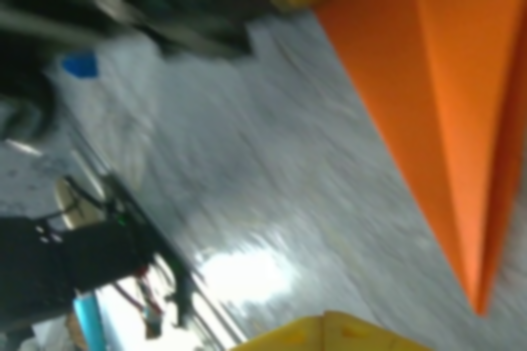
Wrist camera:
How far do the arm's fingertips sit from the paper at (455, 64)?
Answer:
3.0 inches
